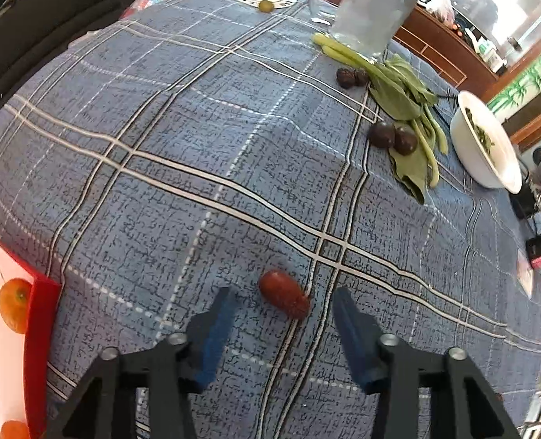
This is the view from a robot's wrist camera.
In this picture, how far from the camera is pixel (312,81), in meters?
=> Roughly 0.203 m.
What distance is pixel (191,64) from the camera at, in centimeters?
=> It's about 17.7 cm away.
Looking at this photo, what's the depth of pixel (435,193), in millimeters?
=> Maybe 185 mm.
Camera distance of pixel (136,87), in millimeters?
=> The depth is 156 mm.
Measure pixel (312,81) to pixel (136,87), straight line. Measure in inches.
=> I'd say 6.3 in.
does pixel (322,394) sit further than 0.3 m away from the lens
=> nope
